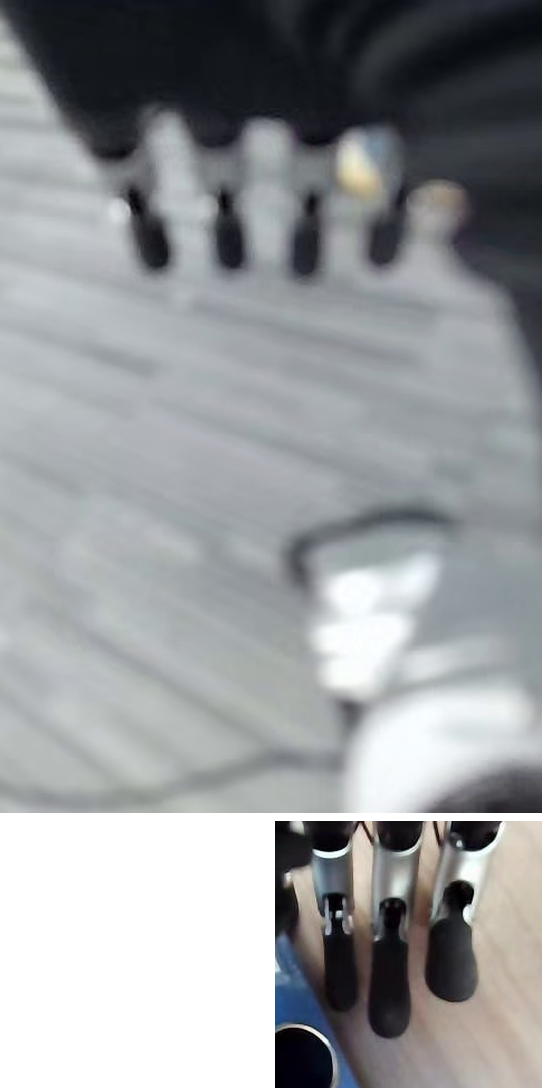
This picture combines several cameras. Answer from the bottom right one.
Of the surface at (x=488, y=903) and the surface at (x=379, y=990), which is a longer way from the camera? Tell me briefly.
The surface at (x=488, y=903) is deeper.
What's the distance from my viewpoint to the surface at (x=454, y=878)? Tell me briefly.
Roughly 15.3 cm from the viewpoint.
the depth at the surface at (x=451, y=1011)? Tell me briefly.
Its depth is about 16.7 cm.
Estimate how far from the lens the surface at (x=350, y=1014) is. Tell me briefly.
I'd estimate 16.6 cm.
